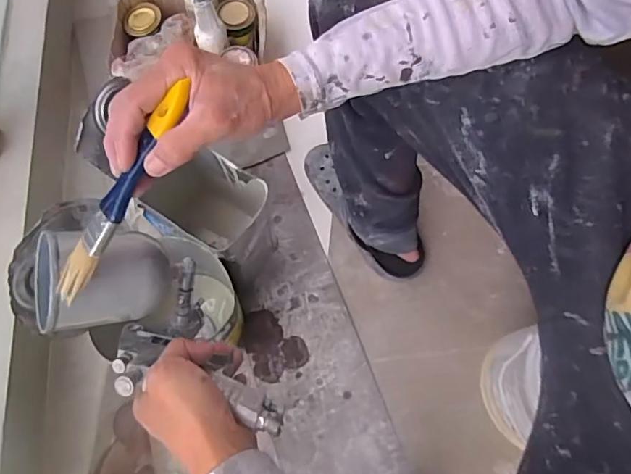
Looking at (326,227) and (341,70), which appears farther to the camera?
(326,227)

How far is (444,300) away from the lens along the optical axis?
32.80 inches

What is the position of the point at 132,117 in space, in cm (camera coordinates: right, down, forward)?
(-12.0, -7.7, 31.1)

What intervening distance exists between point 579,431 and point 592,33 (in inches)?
11.58

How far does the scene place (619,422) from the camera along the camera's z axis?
1.367 ft

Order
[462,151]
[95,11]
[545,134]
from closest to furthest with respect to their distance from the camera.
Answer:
[545,134], [462,151], [95,11]

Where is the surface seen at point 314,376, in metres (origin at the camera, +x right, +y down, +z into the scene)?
(-0.007, 0.197, 0.775)

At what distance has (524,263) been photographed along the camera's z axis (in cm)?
48.0

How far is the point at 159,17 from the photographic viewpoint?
84.9 cm

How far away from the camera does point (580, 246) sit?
0.44 m

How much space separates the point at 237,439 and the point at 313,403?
421mm

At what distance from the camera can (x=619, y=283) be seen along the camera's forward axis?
15.95 inches

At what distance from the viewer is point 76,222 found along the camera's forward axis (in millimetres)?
531

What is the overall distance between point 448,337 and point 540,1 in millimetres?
548

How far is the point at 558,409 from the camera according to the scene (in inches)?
17.44

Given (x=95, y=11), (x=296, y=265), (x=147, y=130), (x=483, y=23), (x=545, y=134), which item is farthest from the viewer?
(x=95, y=11)

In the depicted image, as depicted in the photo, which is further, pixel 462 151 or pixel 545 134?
pixel 462 151

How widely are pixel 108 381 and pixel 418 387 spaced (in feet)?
1.48

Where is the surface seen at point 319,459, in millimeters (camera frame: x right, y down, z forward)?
(-1, 298, 748)

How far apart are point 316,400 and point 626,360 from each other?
0.46m

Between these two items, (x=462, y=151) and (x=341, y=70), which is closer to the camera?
(x=341, y=70)

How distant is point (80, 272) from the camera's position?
35.0 centimetres

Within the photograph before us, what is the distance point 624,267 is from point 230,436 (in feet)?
1.02
